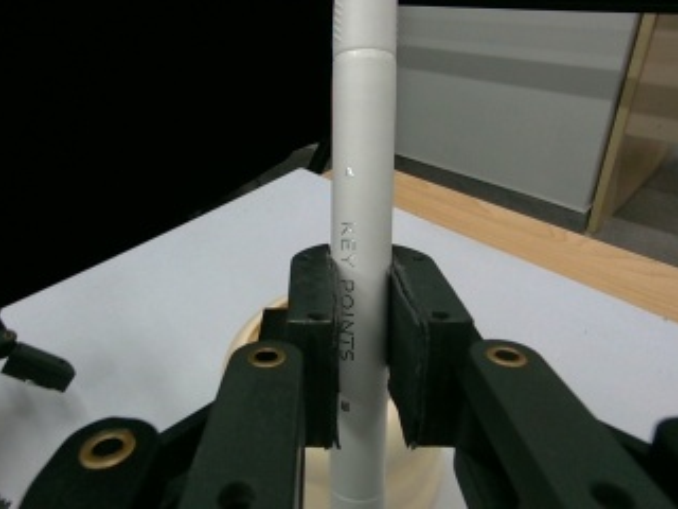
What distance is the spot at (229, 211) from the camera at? 510 mm
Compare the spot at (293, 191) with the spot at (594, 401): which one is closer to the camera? The spot at (594, 401)
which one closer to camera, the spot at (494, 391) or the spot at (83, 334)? The spot at (494, 391)
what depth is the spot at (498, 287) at 375 mm
